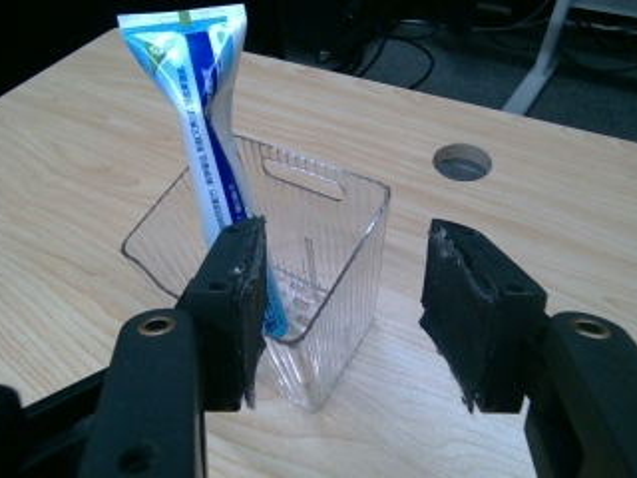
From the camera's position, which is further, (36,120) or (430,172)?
(36,120)

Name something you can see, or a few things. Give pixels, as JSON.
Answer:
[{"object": "clear plastic bin", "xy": [329, 230]}]

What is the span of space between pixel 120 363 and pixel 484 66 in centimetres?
176.3

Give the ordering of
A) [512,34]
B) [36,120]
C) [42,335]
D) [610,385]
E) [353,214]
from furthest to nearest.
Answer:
[512,34] → [36,120] → [42,335] → [353,214] → [610,385]

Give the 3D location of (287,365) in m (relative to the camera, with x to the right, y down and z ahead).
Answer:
(-0.014, 0.057, 0.194)

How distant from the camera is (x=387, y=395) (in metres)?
0.260

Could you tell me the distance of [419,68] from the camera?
1604mm

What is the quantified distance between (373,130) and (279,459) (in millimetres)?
299

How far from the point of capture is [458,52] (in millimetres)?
1648

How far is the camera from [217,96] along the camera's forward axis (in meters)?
0.205

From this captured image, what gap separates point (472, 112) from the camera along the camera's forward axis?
42.1 cm

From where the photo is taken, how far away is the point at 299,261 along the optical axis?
294 millimetres

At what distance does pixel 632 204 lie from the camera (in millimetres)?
334

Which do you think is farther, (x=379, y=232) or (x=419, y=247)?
(x=419, y=247)

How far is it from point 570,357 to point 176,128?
45.3 cm

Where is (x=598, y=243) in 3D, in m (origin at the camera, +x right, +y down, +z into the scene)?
(0.202, 0.004, 0.313)

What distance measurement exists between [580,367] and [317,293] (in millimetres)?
249

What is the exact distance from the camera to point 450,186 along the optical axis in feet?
1.191
